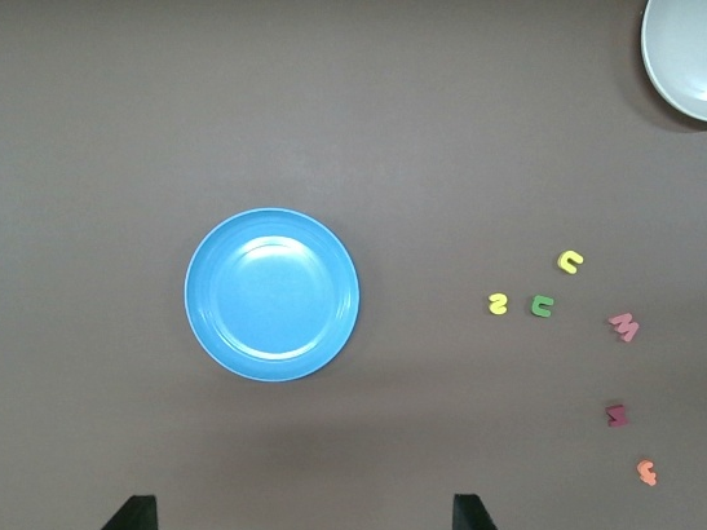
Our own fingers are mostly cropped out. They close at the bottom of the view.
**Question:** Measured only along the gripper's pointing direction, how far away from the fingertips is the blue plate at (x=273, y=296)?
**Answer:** 42.6cm.

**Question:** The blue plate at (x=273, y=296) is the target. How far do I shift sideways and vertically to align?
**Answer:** 6.7cm to the left, 4.8cm up.

